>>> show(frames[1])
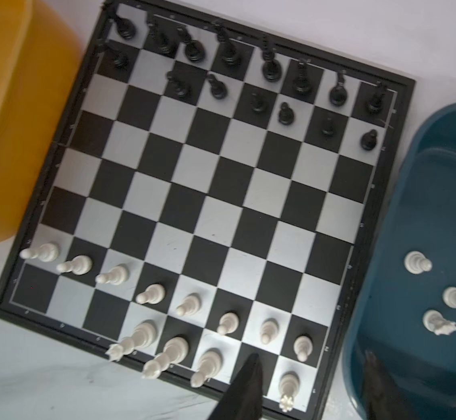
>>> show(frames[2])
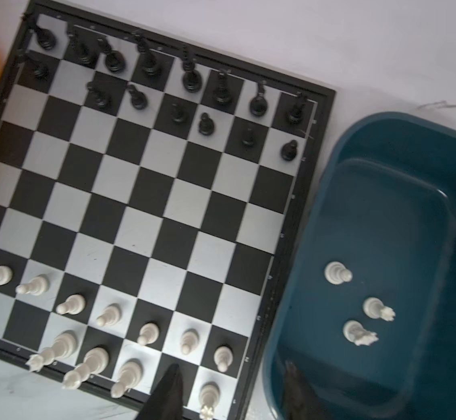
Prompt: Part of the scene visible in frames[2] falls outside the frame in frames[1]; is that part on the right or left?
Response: right

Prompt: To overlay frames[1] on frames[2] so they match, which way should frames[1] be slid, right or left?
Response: left

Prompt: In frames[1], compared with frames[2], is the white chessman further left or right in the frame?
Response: right

